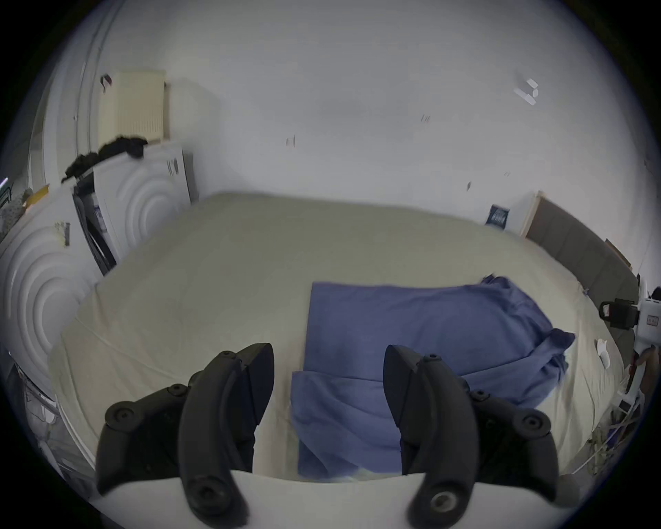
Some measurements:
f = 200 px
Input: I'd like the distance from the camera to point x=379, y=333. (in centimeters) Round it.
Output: About 32 cm.
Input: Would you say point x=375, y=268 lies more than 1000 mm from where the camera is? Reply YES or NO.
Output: NO.
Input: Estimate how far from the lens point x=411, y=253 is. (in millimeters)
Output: 556 mm, roughly.
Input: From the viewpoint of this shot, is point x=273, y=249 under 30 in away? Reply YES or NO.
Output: YES.
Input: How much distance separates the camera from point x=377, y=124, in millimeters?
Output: Its depth is about 749 mm.
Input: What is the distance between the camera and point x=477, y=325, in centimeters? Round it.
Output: It's roughly 34 cm from the lens.
